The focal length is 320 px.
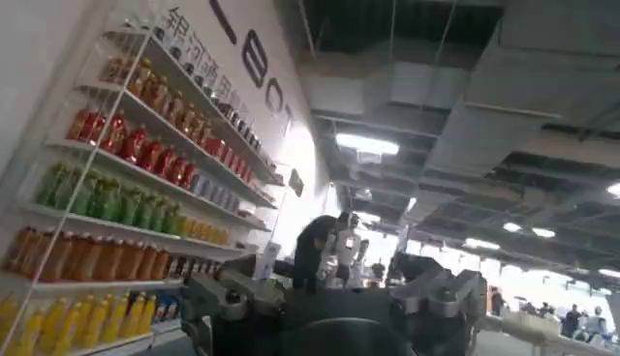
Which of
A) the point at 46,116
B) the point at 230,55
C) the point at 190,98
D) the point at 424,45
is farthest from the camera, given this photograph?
the point at 424,45

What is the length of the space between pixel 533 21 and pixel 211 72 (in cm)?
286.3

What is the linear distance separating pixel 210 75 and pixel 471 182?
574.5cm

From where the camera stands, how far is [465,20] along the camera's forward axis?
3.745 m

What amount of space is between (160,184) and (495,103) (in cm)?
394.4

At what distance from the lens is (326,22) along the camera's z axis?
4.582 metres

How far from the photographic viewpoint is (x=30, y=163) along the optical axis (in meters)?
1.482

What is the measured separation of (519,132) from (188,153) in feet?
14.233

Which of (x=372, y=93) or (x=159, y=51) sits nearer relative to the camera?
(x=159, y=51)

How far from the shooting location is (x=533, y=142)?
5017 mm

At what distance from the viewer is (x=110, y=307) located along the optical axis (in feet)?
5.808

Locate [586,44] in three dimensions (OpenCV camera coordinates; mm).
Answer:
(2445, -1248, 2848)

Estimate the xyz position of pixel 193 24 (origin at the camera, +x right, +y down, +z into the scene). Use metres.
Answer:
(-0.907, -1.200, 2.395)

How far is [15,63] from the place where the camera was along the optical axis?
1387 millimetres

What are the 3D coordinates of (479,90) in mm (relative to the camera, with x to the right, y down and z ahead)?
(2012, -1142, 3881)

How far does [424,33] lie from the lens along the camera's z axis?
415.2 centimetres

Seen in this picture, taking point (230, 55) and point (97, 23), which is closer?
point (97, 23)

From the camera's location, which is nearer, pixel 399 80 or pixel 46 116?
pixel 46 116

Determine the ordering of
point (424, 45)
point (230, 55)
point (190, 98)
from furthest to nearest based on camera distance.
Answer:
point (424, 45)
point (230, 55)
point (190, 98)

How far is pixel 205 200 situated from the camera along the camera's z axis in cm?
253.3

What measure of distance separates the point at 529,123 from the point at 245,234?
13.025 feet

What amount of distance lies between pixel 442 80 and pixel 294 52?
2104mm

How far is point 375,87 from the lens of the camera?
4.861m
